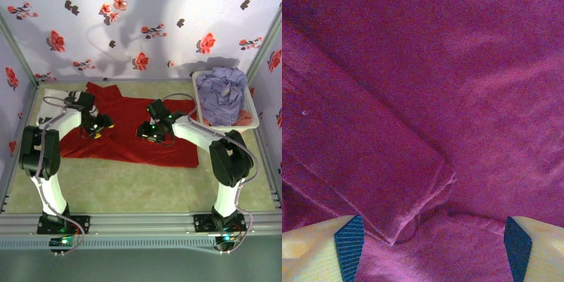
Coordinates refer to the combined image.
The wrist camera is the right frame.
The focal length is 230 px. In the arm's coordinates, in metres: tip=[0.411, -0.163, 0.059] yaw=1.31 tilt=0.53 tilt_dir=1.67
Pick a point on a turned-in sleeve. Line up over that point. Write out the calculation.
Turned-in sleeve: pixel (360, 158)
Going straight down, the gripper lands at: (406, 181)
Gap right in the image ≈ -0.021 m
Gap up in the image ≈ 0.015 m
Image right, in the arm's axes = (cos(yaw), sin(yaw)) = (cos(1.31), sin(1.31)) = (0.258, 0.966)
Image up, in the arm's axes = (-sin(yaw), cos(yaw)) = (-0.966, 0.258)
Move = gap right × image right + gap up × image up = -0.021 × (0.258, 0.966) + 0.015 × (-0.966, 0.258) = (-0.020, -0.016) m
Target = tip + move = (0.411, -0.163) + (-0.020, -0.016) = (0.391, -0.179) m
Distance to move = √((-0.020)² + (-0.016)²) = 0.026 m
Lined up before moving (within 0.02 m)? 0.026 ≥ 0.02, so no
